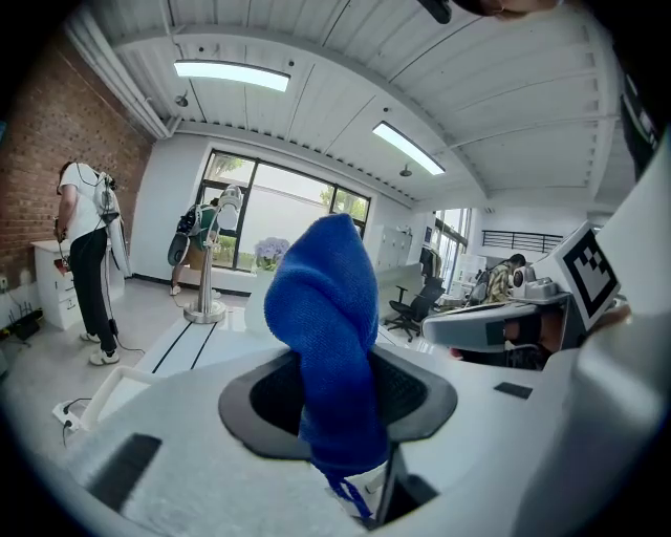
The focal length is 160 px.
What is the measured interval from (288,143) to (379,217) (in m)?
2.406

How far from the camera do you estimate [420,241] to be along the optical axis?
3780mm

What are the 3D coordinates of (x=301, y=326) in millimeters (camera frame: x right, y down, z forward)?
(-17, 31, 76)

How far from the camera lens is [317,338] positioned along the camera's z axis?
0.243 ft

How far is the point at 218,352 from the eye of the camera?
1.007ft

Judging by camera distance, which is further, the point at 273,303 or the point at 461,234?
the point at 461,234

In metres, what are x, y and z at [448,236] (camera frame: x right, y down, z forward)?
(3.730, -0.978, 4.546)

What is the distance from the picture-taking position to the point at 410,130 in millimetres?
1564

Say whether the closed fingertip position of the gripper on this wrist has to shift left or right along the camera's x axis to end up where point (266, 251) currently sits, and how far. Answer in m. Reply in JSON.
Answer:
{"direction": "left", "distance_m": 0.195}

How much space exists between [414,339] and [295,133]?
3.893 meters

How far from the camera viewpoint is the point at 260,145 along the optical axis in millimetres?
2220

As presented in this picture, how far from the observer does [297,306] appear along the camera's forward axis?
7.9 cm

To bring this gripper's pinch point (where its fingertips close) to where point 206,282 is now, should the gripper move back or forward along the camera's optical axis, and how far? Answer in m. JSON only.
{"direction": "forward", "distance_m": 0.326}

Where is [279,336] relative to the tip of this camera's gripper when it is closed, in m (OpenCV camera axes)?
(-0.039, -0.014, -0.028)

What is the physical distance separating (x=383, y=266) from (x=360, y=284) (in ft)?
10.894

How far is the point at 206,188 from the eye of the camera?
223.9 centimetres

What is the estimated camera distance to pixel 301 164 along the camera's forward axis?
265.0 centimetres

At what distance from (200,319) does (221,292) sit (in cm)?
255.6

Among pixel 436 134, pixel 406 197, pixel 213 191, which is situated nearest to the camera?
pixel 436 134

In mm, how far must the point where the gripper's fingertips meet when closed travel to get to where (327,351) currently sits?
41

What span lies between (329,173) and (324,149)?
48.9cm

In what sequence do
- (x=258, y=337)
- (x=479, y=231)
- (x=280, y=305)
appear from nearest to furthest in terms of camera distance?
(x=280, y=305), (x=258, y=337), (x=479, y=231)

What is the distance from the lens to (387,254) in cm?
325.3

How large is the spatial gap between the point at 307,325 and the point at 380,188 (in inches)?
150.26

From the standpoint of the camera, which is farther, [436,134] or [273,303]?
[436,134]

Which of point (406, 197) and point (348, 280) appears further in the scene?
point (406, 197)

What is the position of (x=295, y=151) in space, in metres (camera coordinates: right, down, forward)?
(-0.723, -2.071, 2.452)
